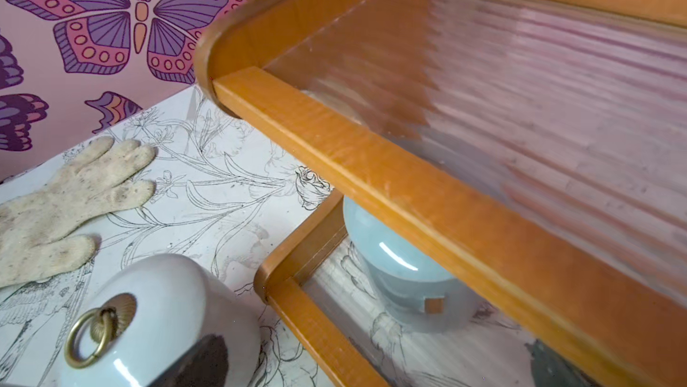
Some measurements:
The side of the gripper that the white canister at (150, 335) is on is the left.
Along where the gripper points, the separation between its tips and the white canister at (150, 335) is 4.0 centimeters.
